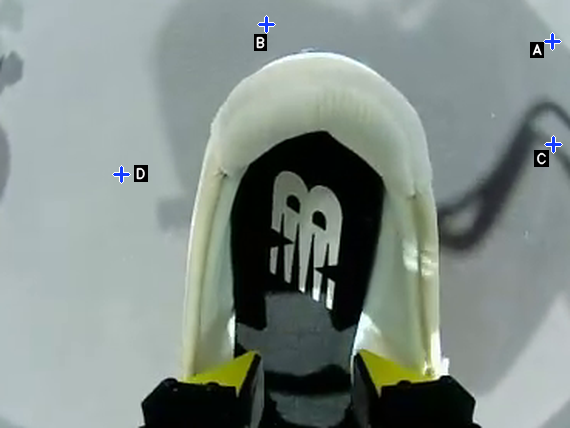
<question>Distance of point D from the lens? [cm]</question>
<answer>18.1cm</answer>
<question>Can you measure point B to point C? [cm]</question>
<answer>20.1cm</answer>
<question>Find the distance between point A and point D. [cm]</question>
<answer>31.0cm</answer>
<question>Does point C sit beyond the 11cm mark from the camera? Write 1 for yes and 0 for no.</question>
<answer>1</answer>
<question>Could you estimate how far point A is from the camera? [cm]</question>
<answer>15.4cm</answer>
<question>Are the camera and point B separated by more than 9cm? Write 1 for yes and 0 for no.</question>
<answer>1</answer>
